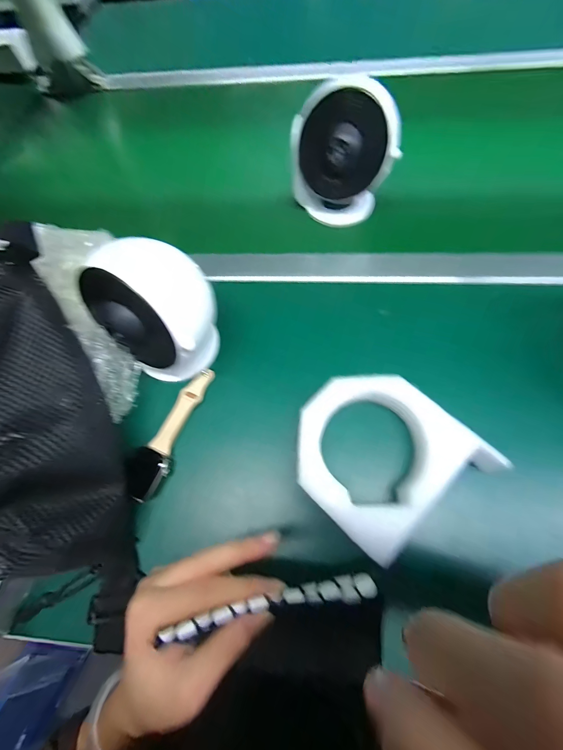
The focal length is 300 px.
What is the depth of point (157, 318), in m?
0.230
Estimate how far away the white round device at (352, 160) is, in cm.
34.0
